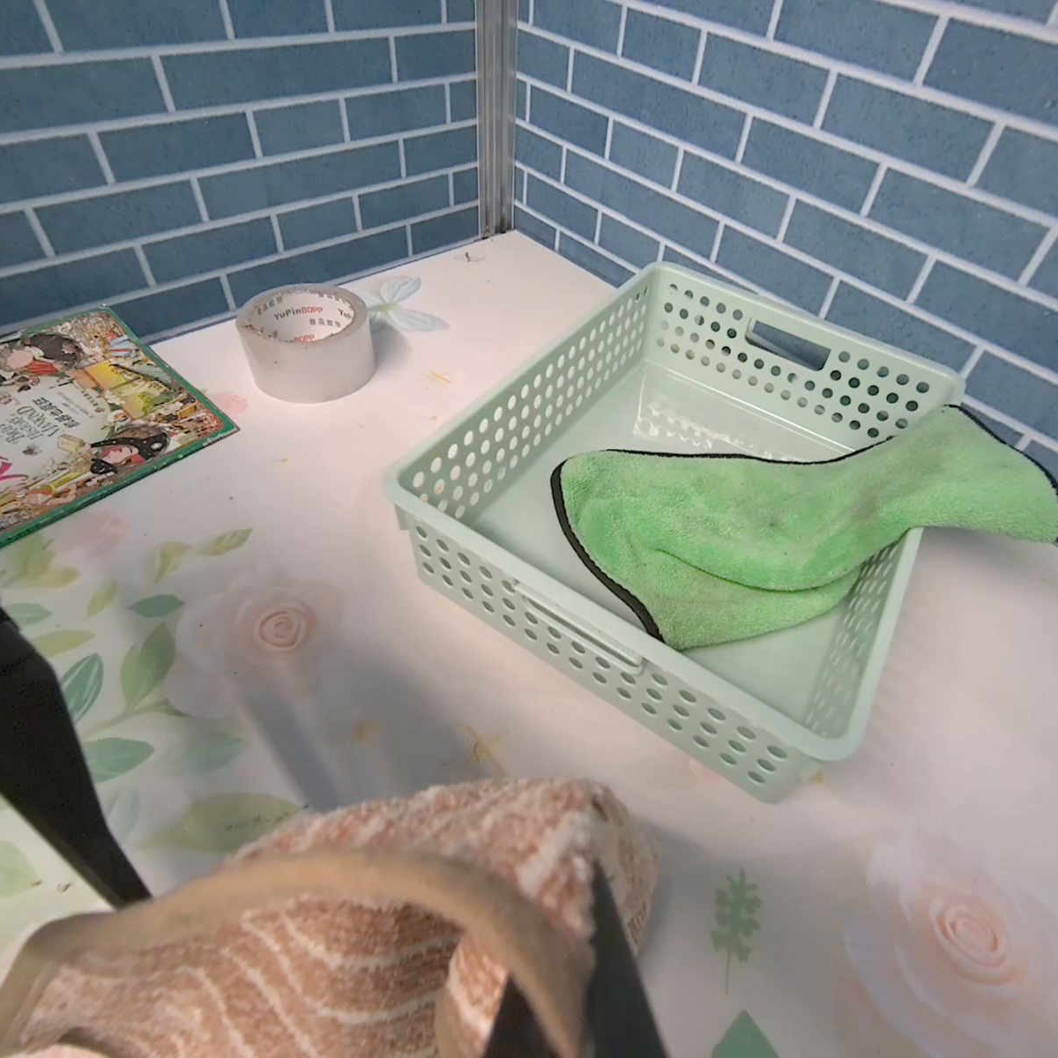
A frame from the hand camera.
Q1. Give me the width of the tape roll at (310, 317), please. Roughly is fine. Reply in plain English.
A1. For the tape roll at (310, 317), the width is 9 centimetres.

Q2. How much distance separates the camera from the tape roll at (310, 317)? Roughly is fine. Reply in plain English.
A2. Along the camera's viewing axis, the tape roll at (310, 317) is 51 centimetres out.

